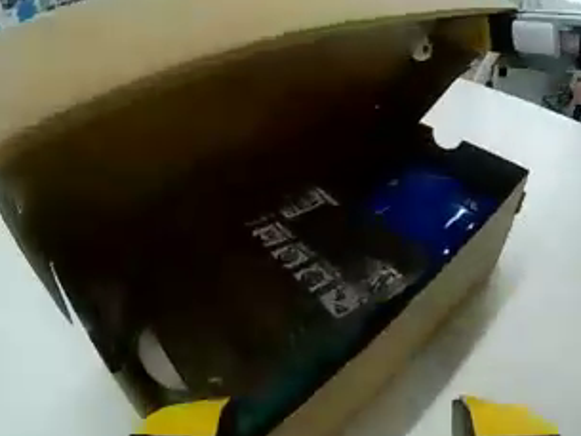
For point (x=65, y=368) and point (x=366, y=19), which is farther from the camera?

point (x=65, y=368)

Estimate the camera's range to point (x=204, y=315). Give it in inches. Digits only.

8.1

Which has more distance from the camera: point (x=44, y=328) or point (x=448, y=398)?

point (x=44, y=328)

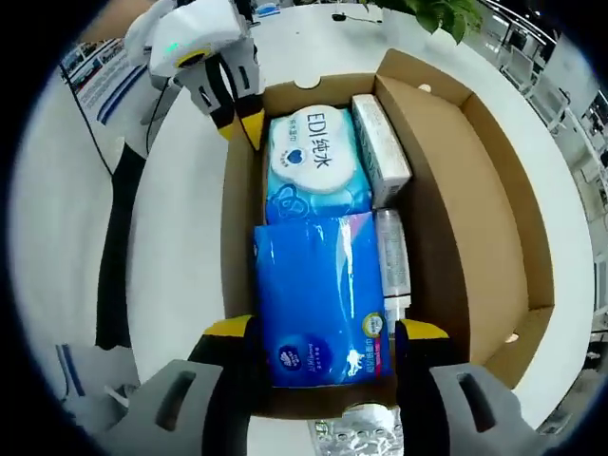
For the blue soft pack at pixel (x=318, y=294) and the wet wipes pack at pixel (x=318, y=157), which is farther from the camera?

wet wipes pack

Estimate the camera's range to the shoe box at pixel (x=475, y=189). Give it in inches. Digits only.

5.4

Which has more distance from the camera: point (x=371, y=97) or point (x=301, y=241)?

point (x=371, y=97)

